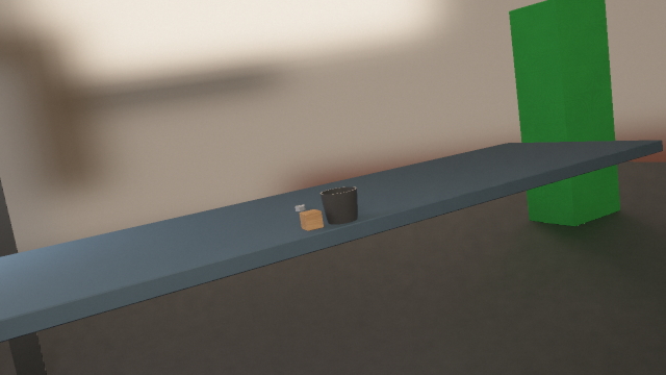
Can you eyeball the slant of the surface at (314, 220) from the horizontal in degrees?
90
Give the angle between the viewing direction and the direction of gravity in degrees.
82
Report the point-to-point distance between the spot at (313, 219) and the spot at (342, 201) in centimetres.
6
